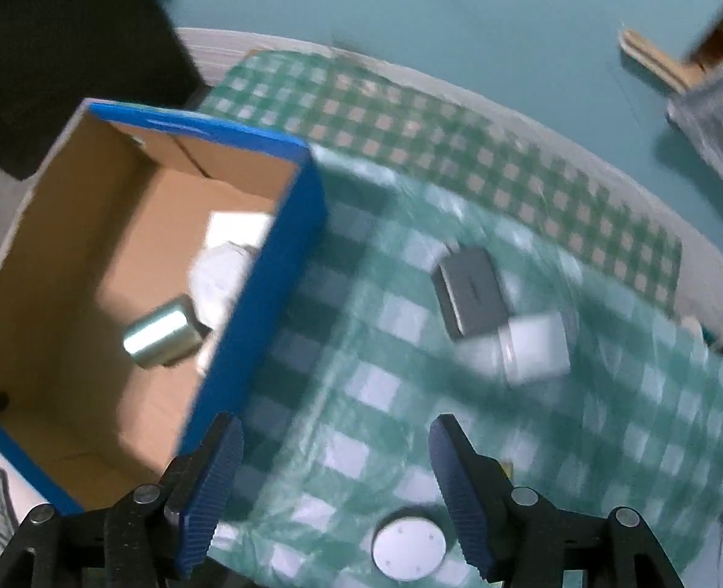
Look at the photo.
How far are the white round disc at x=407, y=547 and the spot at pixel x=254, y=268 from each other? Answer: Just about 8.8 in.
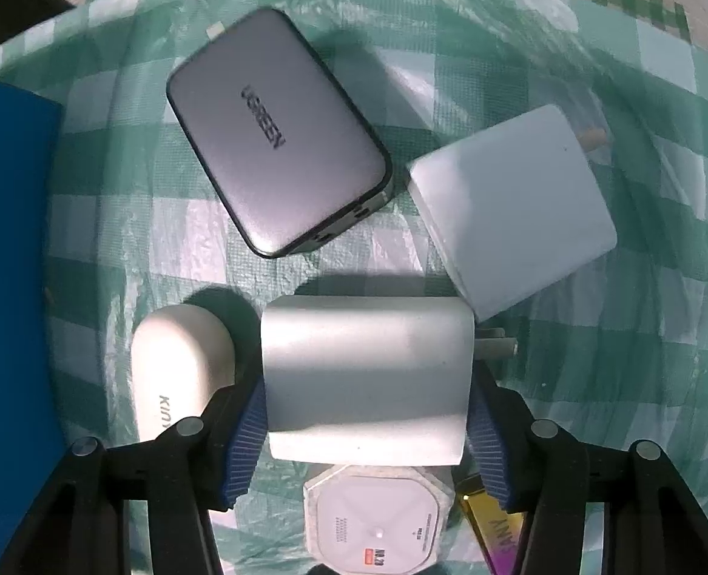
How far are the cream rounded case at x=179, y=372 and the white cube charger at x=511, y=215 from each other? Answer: Just about 4.2 in.
